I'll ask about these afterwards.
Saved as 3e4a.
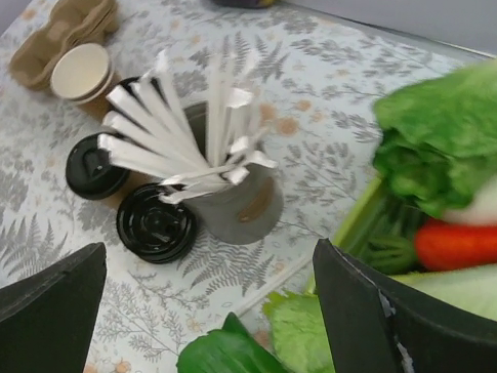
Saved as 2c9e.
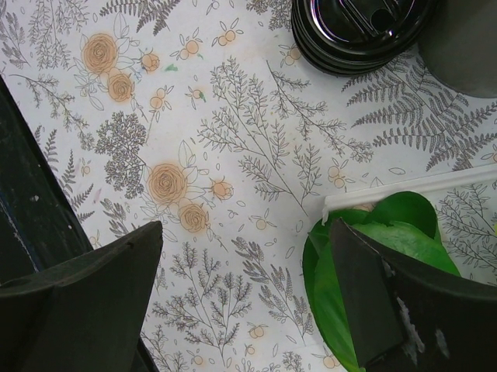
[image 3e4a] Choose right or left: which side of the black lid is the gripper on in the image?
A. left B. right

B

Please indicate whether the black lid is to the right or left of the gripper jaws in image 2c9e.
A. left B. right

B

